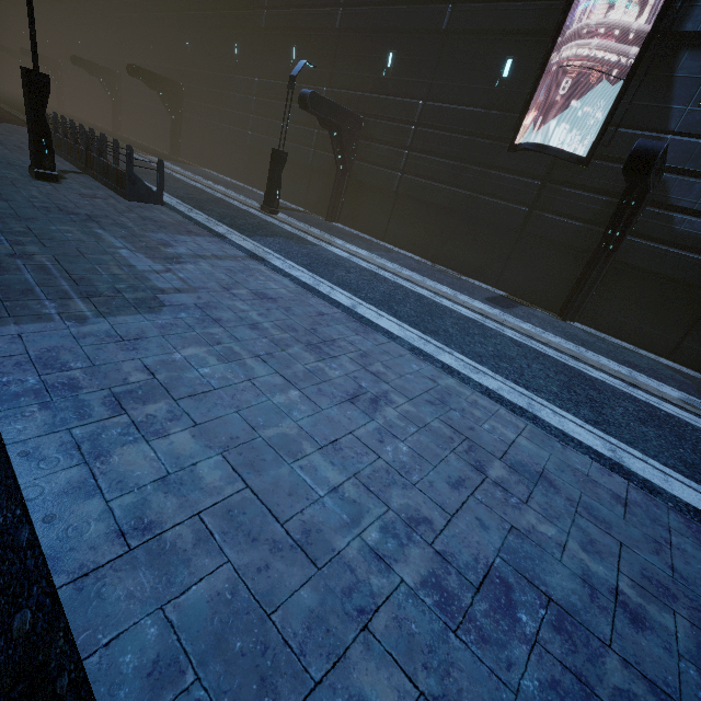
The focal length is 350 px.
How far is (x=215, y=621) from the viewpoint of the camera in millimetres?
1941

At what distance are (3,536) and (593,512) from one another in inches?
196

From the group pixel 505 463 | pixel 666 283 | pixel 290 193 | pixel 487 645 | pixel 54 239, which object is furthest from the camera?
pixel 290 193

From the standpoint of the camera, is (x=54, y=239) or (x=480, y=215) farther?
(x=480, y=215)

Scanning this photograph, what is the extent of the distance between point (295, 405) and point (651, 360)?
11698mm

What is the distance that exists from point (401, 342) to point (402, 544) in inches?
159

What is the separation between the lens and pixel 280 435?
3375mm

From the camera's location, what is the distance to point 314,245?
11844 millimetres

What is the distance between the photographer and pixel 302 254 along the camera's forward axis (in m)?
10.2

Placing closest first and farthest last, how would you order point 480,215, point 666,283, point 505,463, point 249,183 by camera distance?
1. point 505,463
2. point 666,283
3. point 480,215
4. point 249,183

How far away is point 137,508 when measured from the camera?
7.79 feet

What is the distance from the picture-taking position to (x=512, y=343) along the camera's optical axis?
26.8 feet

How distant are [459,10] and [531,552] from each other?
1806 centimetres

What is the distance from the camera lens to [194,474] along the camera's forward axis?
8.95 ft

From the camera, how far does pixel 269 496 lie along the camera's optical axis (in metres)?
2.74

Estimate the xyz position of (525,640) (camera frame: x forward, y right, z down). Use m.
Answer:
(2.31, 1.15, 1.91)

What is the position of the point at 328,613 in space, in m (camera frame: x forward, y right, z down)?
(2.13, -0.14, 1.60)

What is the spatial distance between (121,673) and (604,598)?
330cm

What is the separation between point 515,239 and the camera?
44.5 feet

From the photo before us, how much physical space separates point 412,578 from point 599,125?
48.1 feet

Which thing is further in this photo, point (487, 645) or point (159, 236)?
point (159, 236)

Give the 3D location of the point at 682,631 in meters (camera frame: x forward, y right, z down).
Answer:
(2.69, 2.55, 2.16)

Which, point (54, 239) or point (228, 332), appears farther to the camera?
point (54, 239)
